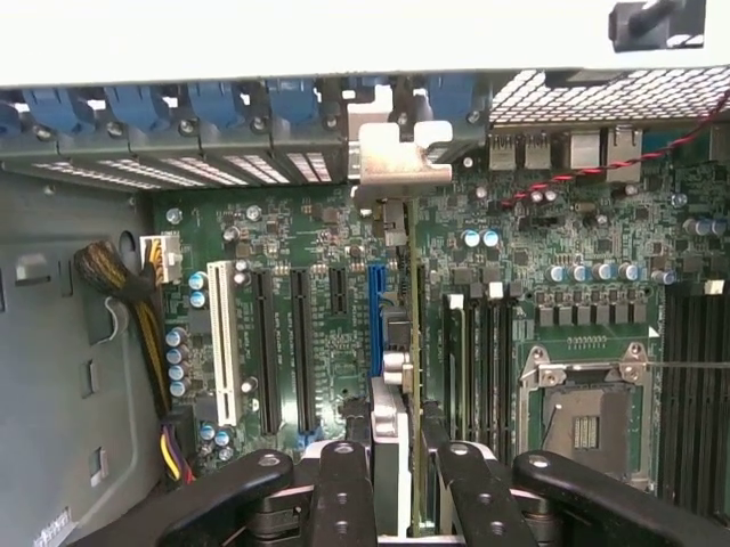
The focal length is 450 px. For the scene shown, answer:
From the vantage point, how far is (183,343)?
0.786ft

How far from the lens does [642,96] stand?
16.4cm

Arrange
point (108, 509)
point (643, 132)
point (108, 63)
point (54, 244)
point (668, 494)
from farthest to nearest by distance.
point (668, 494) > point (643, 132) > point (108, 509) > point (54, 244) > point (108, 63)

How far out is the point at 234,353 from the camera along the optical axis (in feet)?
0.776

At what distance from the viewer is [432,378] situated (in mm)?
246

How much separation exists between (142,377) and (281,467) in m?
0.163

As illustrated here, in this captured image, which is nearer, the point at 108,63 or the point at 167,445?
the point at 108,63

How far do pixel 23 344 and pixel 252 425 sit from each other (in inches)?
4.97

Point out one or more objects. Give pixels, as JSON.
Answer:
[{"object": "gpu", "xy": [408, 342]}]

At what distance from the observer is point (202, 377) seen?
0.243m

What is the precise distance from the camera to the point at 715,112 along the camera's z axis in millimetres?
194

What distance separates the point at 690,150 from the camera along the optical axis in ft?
0.759

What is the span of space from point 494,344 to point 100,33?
21.8cm

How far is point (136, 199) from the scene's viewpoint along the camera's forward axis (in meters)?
0.225

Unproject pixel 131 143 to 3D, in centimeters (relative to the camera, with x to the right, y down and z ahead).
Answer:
(-6.6, -3.9, 12.6)

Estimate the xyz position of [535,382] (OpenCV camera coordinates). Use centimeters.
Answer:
(9.5, 5.7, 24.8)

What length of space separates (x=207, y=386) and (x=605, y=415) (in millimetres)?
222

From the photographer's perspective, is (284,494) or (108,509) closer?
(284,494)
